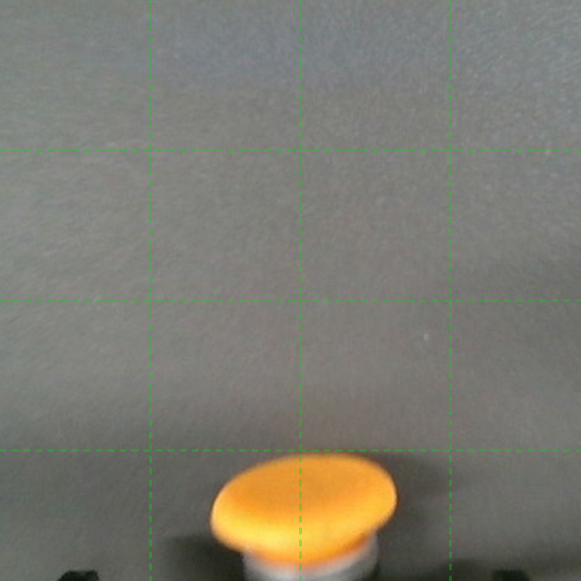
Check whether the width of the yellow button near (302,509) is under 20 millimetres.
no
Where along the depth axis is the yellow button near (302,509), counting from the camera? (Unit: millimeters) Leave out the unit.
144
